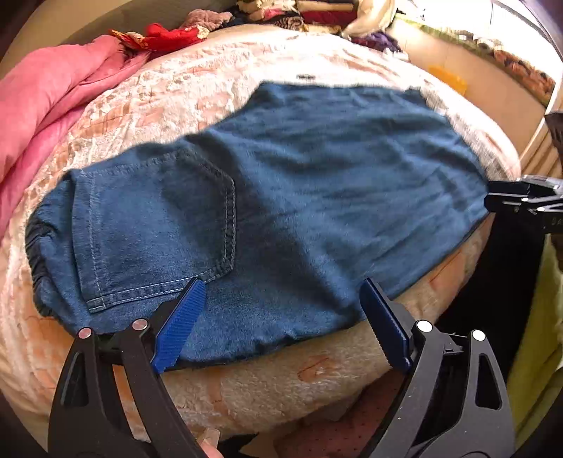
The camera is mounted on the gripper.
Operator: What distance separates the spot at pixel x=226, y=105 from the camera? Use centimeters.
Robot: Roughly 22.6 cm from the viewpoint.
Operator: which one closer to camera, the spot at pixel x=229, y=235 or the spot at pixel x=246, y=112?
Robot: Pretty sure it's the spot at pixel x=229, y=235.
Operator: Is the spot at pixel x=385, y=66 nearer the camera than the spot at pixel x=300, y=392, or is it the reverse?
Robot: Closer: the spot at pixel x=300, y=392
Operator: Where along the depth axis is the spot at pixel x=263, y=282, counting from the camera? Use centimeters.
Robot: Somewhere near 11.2 cm.
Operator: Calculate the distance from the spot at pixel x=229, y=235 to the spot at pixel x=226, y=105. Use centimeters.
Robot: Roughly 18.4 cm.
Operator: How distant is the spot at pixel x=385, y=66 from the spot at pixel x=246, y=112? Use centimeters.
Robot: They're about 35.8 cm apart.
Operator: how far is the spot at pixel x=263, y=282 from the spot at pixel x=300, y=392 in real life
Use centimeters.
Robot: Best guess: 8.2 cm.
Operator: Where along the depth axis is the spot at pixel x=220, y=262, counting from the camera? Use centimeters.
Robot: Its depth is about 11.5 cm.
